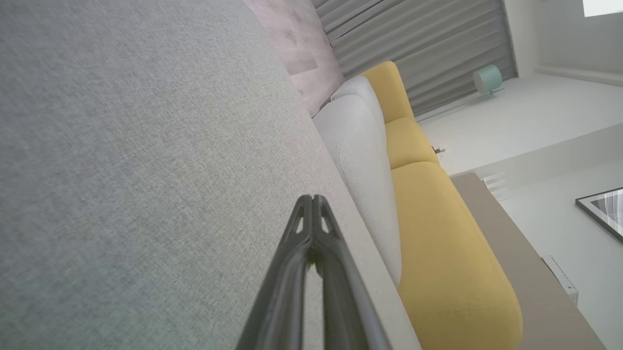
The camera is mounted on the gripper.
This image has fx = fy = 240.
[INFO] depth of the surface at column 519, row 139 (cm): 181.3
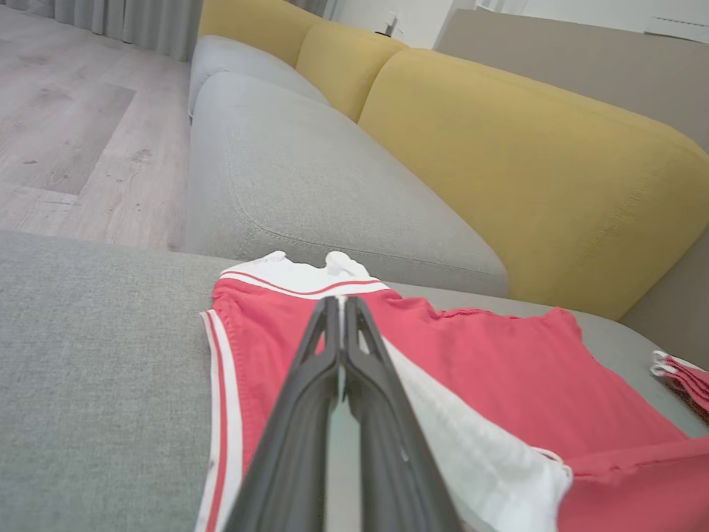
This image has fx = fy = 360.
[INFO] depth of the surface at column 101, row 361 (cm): 17.9
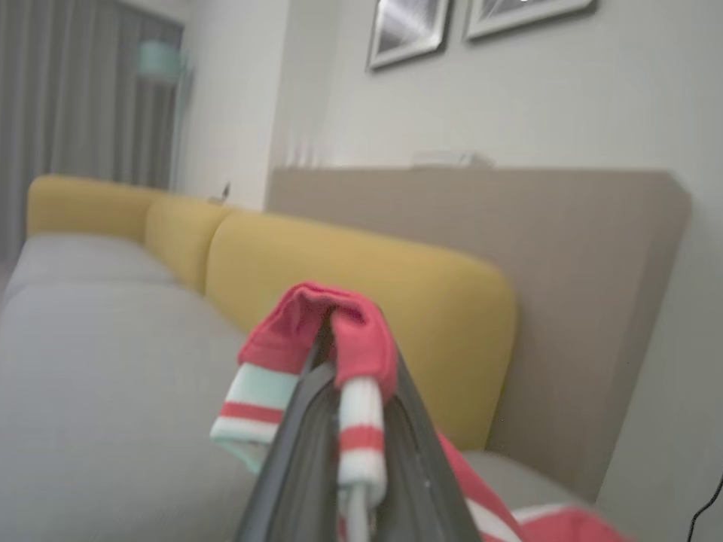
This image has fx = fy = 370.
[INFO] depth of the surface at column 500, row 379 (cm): 78.0
